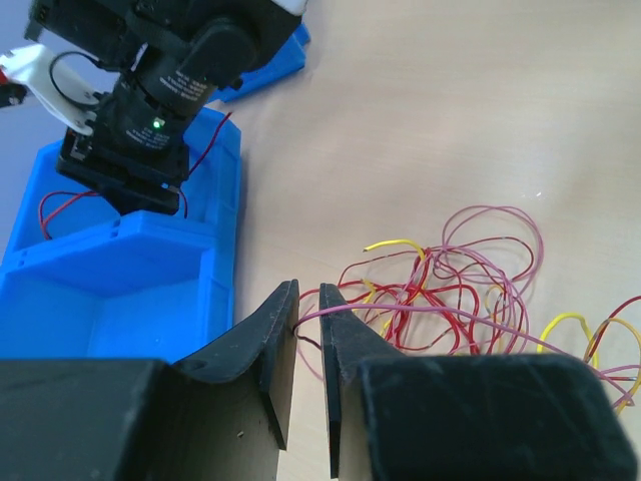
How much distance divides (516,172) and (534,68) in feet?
0.361

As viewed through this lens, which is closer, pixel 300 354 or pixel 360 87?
pixel 300 354

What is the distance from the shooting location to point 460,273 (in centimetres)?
31.6

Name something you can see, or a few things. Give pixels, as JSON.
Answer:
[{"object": "pink cable", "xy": [436, 309]}]

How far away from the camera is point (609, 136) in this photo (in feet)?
1.004

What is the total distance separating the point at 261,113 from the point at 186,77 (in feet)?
0.730

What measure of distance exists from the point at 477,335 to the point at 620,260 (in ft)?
0.366

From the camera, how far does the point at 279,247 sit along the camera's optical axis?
404mm

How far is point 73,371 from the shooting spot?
0.110 feet

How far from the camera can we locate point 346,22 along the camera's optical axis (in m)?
0.491

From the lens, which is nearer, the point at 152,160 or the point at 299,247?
the point at 152,160

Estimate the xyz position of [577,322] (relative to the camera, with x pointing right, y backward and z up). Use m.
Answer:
(0.177, -0.270, -0.053)

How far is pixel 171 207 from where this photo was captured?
363 mm

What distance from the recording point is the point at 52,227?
1.500 feet

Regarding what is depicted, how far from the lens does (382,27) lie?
0.460 m

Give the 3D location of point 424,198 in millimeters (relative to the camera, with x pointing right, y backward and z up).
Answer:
(91, -355, 43)

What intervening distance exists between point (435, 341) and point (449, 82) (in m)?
0.256

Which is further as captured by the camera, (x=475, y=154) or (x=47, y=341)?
(x=47, y=341)
